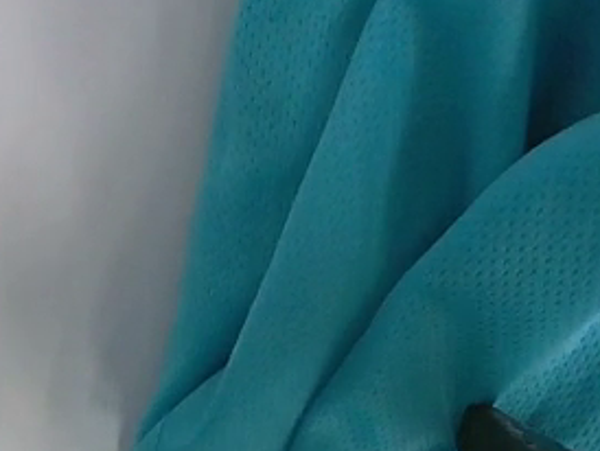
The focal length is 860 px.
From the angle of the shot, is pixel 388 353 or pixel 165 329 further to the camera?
pixel 165 329

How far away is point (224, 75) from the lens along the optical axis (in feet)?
0.435

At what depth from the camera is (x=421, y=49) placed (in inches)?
4.86

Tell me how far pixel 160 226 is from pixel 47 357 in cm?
3.1

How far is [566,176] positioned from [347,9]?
38 mm

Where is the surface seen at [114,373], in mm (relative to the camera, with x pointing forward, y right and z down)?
(152, -34, 27)

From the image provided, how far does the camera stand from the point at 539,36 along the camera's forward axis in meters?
0.126

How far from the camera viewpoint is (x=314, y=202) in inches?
4.94

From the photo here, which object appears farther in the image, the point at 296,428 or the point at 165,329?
the point at 165,329

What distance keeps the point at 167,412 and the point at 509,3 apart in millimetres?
82

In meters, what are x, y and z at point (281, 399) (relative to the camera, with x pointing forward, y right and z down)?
(0.127, -0.003, 0.026)

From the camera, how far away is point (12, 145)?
13.4 cm

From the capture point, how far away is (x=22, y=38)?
0.131m

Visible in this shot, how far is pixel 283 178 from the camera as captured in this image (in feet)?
0.430

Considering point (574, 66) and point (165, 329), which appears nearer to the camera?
point (574, 66)

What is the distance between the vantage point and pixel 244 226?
133mm

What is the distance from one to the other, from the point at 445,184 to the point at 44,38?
0.064 meters
